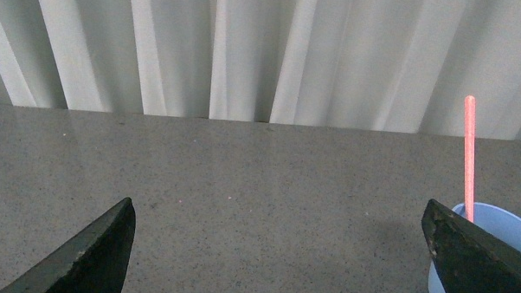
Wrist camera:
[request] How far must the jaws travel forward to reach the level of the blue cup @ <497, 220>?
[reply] 176 mm.
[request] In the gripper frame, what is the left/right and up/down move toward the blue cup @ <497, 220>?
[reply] Right by 244 mm; down by 171 mm.
